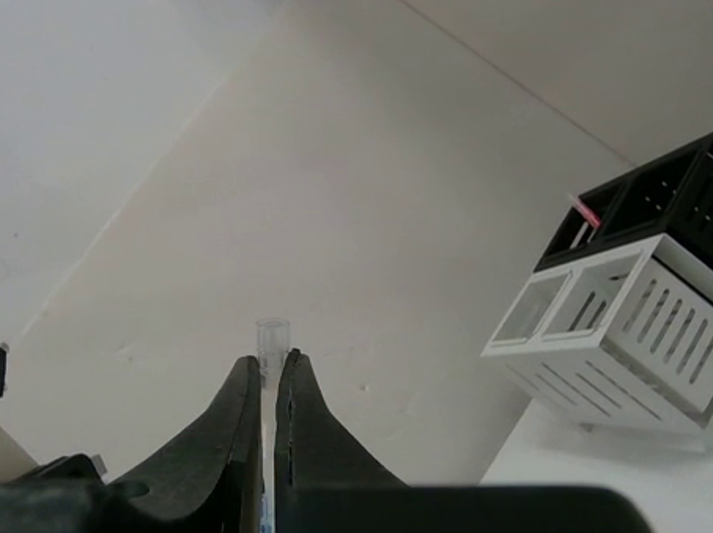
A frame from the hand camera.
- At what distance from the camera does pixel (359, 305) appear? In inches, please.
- Roughly 31.2 inches.
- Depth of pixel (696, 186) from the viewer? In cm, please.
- Pixel (696, 186) sits about 50.6 centimeters away.
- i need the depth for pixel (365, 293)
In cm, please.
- Roughly 79.6 centimeters.
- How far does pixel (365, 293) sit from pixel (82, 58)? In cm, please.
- Around 47.0 centimeters, point to point.
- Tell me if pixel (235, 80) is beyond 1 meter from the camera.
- no
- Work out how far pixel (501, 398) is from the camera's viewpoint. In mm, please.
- Close to 804 millimeters.
